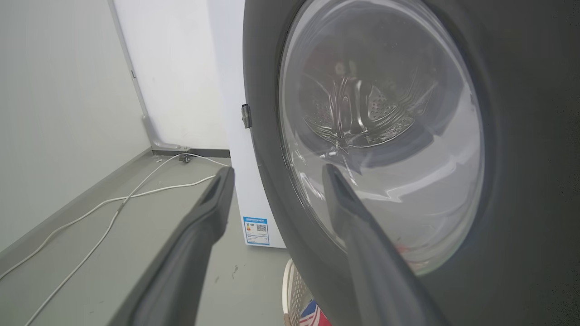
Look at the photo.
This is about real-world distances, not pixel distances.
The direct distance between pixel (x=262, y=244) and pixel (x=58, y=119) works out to 85.6 centimeters.
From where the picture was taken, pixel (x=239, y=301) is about 56.3 centimeters away.
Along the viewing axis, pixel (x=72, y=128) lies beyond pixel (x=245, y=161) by 28.8 centimeters.
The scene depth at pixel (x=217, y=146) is 124.1 centimeters.
